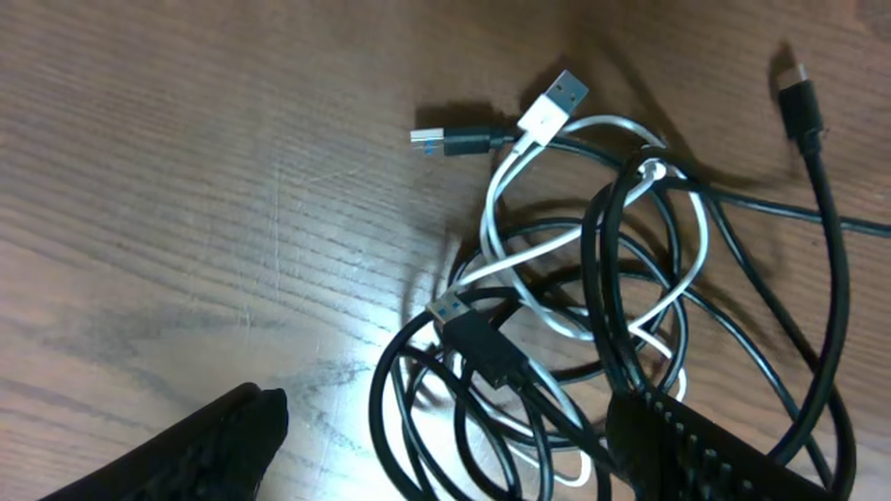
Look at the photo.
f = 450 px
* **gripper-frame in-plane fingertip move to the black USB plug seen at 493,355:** right 1.5 centimeters, down 2.2 centimeters
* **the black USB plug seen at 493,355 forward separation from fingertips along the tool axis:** 4.5 centimeters
